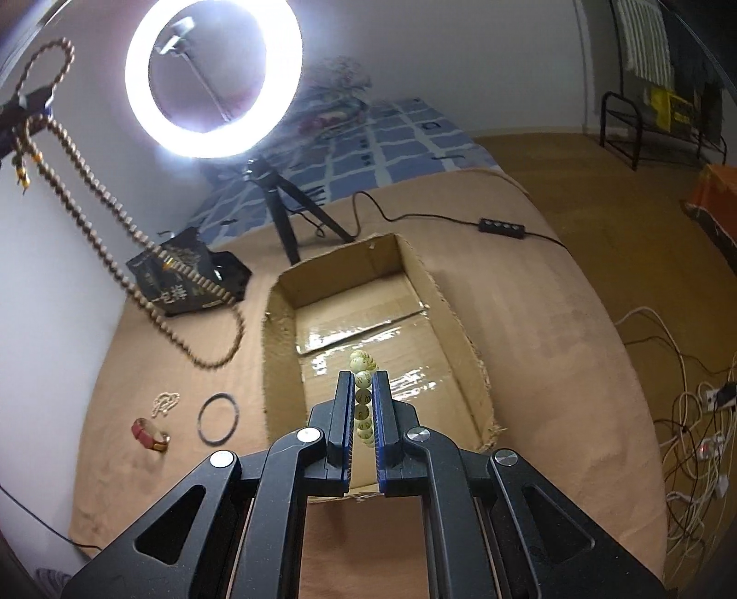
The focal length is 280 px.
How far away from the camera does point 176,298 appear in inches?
17.69

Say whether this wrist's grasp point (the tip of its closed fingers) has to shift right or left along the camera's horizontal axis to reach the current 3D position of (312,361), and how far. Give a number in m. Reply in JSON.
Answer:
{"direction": "left", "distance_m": 0.059}

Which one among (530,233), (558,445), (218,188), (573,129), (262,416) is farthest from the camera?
(573,129)

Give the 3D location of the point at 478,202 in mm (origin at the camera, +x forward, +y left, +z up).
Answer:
(429, -196, 175)

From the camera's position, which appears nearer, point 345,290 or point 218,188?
point 345,290

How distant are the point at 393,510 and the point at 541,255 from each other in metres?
0.35

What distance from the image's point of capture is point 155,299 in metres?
0.46

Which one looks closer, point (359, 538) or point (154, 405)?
point (359, 538)

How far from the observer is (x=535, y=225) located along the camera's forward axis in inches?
14.31

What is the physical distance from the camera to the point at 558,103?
1085mm

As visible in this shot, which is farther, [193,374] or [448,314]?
[193,374]

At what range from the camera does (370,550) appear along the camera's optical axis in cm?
17.8

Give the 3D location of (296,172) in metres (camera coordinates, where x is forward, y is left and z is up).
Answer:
(0.799, 0.206, 0.417)

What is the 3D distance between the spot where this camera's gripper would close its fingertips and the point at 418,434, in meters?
0.05

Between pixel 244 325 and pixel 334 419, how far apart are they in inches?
14.12

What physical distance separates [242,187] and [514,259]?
91.5cm

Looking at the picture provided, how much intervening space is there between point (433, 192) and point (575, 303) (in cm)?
31.8

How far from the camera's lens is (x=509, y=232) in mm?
356

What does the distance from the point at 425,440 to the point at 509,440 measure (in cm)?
19.0

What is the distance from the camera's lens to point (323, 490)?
0.216 feet

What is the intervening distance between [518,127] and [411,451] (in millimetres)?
1885

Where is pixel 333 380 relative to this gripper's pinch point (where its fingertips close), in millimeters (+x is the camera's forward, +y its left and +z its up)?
(165, 32, -43)

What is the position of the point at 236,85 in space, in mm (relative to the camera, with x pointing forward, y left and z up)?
(224, 143, 250)

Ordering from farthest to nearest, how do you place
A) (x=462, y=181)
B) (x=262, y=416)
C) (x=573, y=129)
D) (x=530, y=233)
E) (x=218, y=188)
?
(x=573, y=129) → (x=218, y=188) → (x=462, y=181) → (x=530, y=233) → (x=262, y=416)

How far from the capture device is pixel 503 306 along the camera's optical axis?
11.59 inches

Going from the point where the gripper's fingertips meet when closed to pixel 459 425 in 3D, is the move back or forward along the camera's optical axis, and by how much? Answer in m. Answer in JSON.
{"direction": "forward", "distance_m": 0.093}

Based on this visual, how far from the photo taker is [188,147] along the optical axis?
0.28 metres
